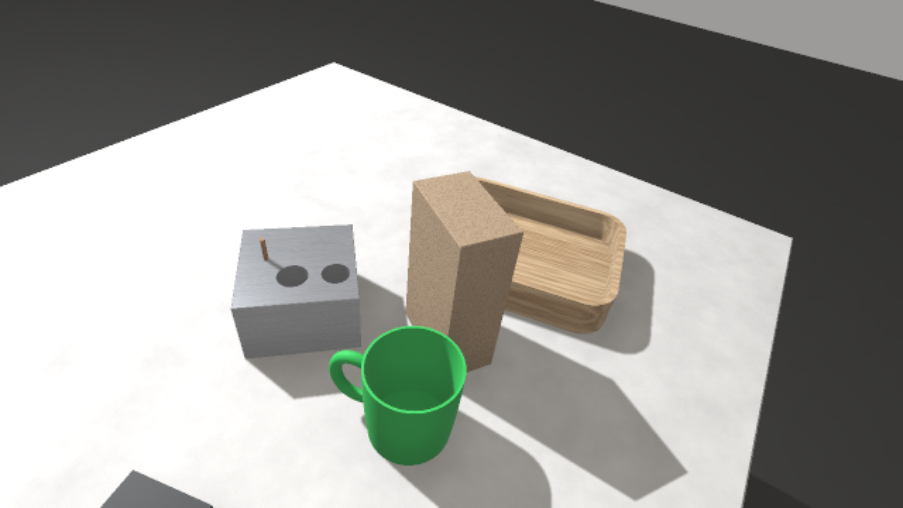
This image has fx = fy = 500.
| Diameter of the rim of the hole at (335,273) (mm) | 25 |
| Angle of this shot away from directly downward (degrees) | 49 |
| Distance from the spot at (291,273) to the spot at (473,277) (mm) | 179 |
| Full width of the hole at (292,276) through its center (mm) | 27 |
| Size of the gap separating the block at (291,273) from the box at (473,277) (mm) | 46 |
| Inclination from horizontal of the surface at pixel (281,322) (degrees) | 90 |
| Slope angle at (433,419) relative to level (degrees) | 89 |
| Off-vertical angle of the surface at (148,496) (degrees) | 90 |
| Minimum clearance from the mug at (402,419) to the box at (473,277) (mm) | 13 |
